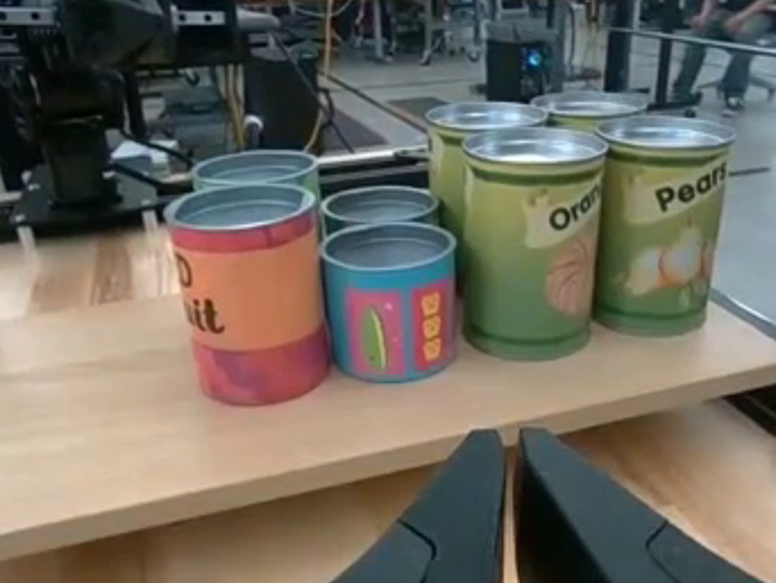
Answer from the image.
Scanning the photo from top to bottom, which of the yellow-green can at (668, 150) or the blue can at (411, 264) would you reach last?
the blue can
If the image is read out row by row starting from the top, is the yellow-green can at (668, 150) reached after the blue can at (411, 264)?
no
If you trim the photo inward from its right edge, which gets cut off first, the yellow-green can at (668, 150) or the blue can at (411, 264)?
the yellow-green can
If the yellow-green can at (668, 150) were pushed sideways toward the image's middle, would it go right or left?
left
